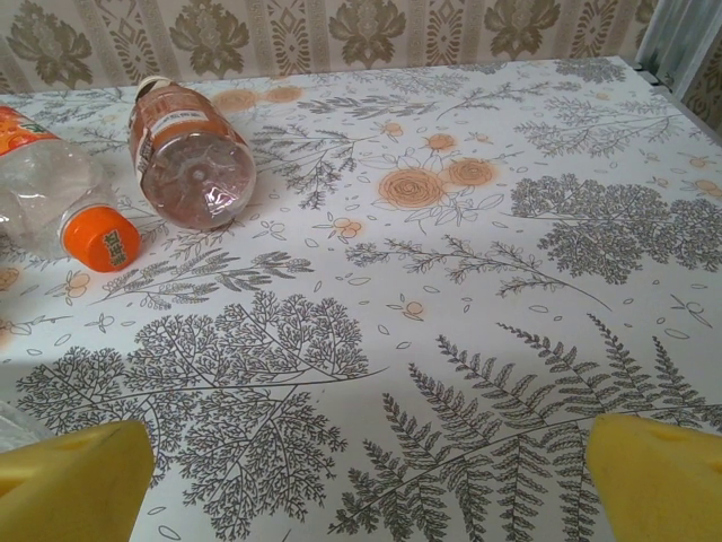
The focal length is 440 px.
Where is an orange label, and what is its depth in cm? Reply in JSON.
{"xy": [18, 130], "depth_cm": 23.3}
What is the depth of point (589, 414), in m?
0.17
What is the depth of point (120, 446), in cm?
8.3
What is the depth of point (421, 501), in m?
0.15
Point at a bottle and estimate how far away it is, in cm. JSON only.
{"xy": [194, 164], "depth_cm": 21.4}
